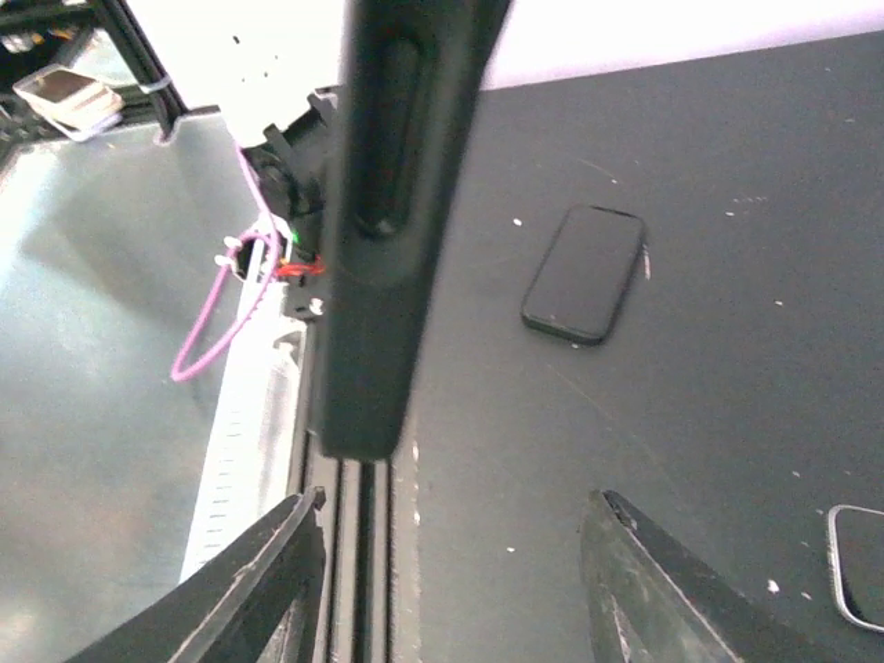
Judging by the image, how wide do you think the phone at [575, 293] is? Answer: It measures about 7.7 cm.
